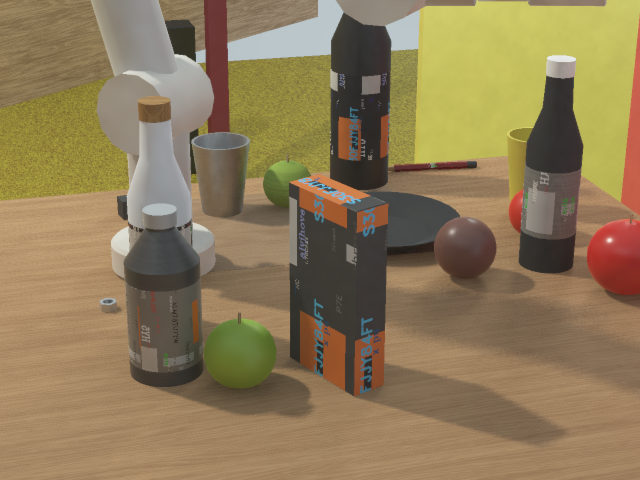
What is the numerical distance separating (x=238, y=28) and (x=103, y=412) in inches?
213.39

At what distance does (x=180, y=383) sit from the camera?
1.119m

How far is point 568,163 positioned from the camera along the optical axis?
131.0cm

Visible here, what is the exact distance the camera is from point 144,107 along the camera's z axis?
1.133 metres

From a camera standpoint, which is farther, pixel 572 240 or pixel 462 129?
pixel 462 129

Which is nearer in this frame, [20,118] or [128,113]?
[128,113]

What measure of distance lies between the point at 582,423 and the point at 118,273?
0.532 metres

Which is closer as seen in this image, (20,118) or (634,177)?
(634,177)

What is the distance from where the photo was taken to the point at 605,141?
3.280 meters

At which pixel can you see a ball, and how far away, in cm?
[465, 247], 130.2 cm

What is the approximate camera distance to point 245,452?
1016mm

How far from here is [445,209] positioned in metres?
1.483

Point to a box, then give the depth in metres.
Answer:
(338,282), 1.080 metres

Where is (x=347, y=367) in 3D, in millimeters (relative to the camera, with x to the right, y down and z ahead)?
(24, 112, 1099)

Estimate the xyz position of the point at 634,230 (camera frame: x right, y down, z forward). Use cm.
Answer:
(32.2, -1.0, 127.3)

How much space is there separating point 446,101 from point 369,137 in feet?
5.156

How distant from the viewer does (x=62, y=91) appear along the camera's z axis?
5436 mm

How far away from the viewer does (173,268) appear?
1079mm

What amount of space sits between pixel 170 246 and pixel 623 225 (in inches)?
19.13
